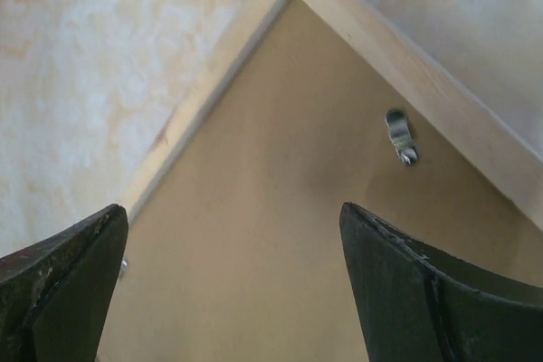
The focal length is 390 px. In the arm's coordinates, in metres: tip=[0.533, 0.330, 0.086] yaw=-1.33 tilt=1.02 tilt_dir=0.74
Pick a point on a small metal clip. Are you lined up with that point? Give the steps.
Small metal clip: pixel (396, 121)
Spot straight below the gripper: (305, 196)
Error right in the image ≈ 0.044 m
Error up in the image ≈ 0.034 m
Image right, in the arm's axes = (cos(yaw), sin(yaw)) = (cos(-1.33), sin(-1.33)) = (0.238, -0.971)
Image up, in the arm's axes = (-sin(yaw), cos(yaw)) = (0.971, 0.238)
Move = error right × image right + error up × image up = 0.044 × (0.238, -0.971) + 0.034 × (0.971, 0.238) = (0.043, -0.035) m
Goal = tip + move = (0.533, 0.330) + (0.043, -0.035) = (0.576, 0.295) m
Distance to move = √(0.043² + (-0.035)²) = 0.055 m
Lined up (within 0.02 m)? 0.055 ≥ 0.02, so no
